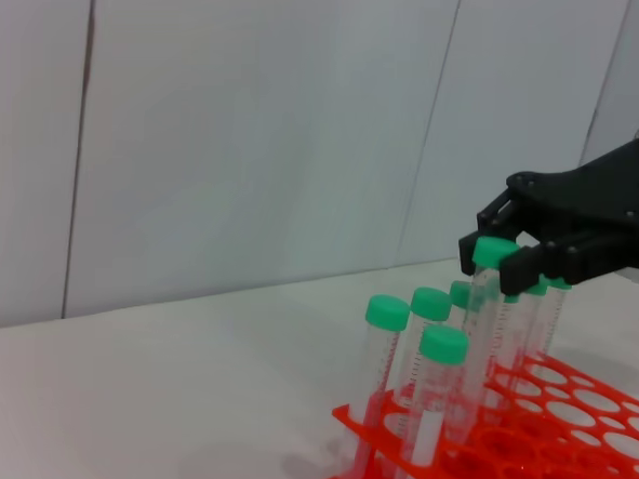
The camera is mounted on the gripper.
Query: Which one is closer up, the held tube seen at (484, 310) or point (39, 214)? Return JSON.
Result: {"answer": "held tube seen at (484, 310)"}
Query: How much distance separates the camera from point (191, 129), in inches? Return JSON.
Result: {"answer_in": 20.6}
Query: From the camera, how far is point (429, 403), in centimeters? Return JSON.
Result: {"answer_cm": 30.4}
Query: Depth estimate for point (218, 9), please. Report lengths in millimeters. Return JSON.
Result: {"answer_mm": 501}
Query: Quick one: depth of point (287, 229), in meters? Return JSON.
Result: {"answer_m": 0.632}
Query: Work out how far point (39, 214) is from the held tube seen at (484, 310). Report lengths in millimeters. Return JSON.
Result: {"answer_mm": 315}
